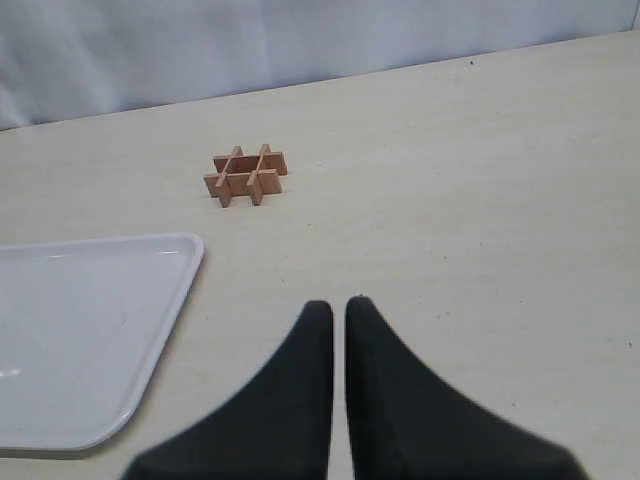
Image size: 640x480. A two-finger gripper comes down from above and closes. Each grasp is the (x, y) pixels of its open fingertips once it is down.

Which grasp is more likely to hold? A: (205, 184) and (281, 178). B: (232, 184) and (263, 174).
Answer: A

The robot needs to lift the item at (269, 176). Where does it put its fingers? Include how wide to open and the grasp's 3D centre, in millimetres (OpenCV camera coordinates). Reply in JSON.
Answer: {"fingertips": [[205, 192], [290, 166]], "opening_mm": 90, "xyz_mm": [-72, -42, 502]}

